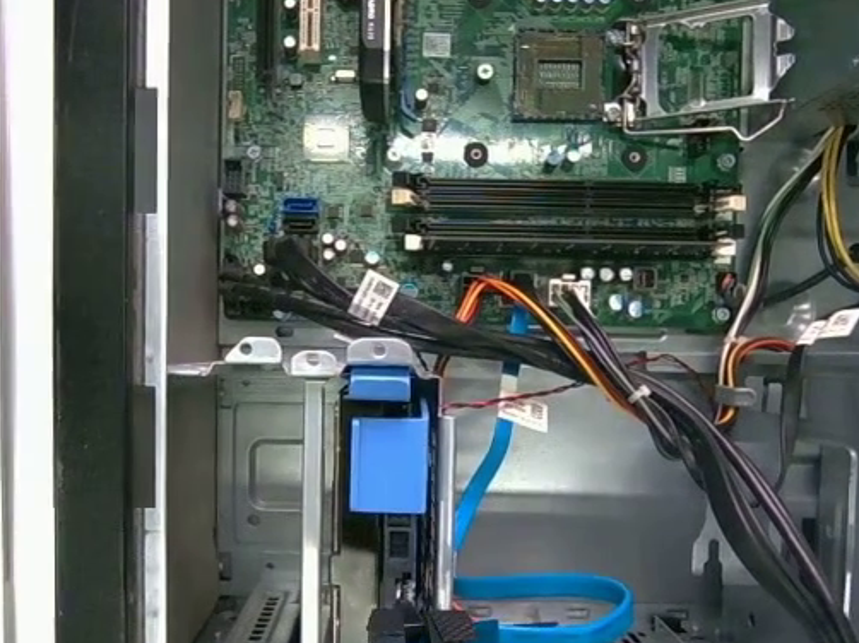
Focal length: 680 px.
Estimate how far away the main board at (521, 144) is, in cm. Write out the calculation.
Real span ≈ 24.4 cm
Edge pixels: (225, 140), (738, 147)
Span in the image = sqrt((738 - 225)^2 + (147 - 140)^2) = 513 px
Depth = focal length * real span / span in the image = 680 * 24.4 / 513 = 32.3 cm
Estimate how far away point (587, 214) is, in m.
0.316
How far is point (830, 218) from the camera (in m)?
0.296
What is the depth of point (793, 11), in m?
0.293
